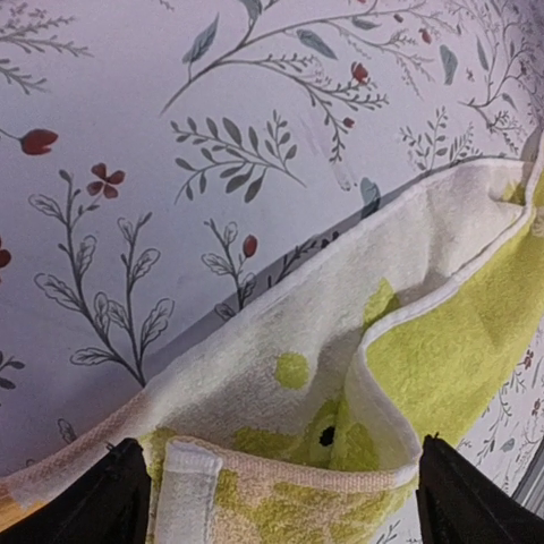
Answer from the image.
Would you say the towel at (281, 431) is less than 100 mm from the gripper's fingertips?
Yep.

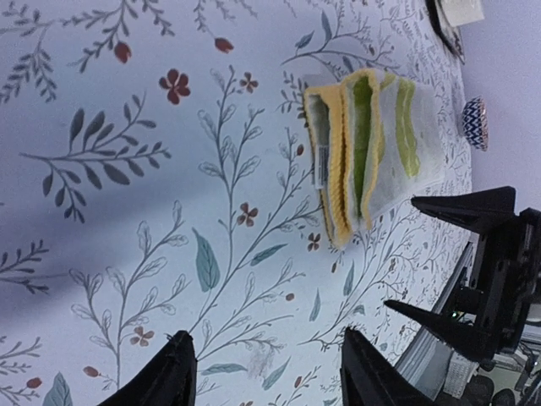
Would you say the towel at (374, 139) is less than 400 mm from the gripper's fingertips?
Yep.

